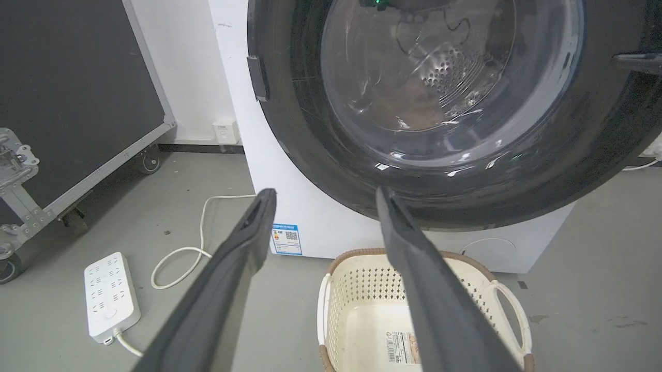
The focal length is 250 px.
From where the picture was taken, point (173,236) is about 76.9 cm away.
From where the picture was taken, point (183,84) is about 101.8 cm away.
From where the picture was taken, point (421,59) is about 37.8 cm away.
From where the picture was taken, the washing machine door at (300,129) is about 40.1 cm away.
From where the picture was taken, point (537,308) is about 53.3 cm away.
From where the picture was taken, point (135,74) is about 90.1 cm away.
